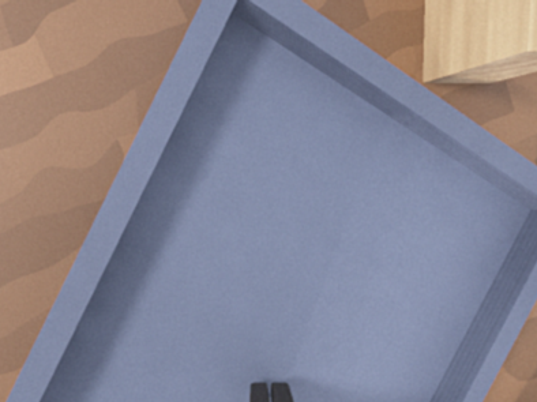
* **camera range to the tray near (284,273) (centimetres):** 15
* **camera range to point (405,235) (centimetres):** 15
* **camera range to point (518,82) (centimetres):** 16
* **required lateral move for point (405,235):** right
* **point (518,82) side relative to gripper (left/right):** right
